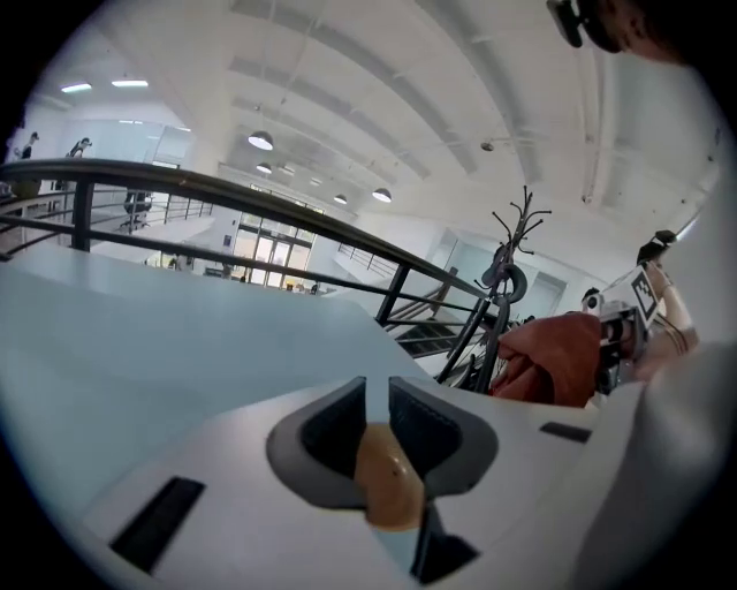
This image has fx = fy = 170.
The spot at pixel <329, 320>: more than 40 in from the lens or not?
No

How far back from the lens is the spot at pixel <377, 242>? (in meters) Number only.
0.742

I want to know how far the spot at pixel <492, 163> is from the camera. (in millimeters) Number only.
2776

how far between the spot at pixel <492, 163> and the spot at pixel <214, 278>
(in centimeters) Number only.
474.5

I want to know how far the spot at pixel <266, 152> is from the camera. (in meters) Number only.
4.486

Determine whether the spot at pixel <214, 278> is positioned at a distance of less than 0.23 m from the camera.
No

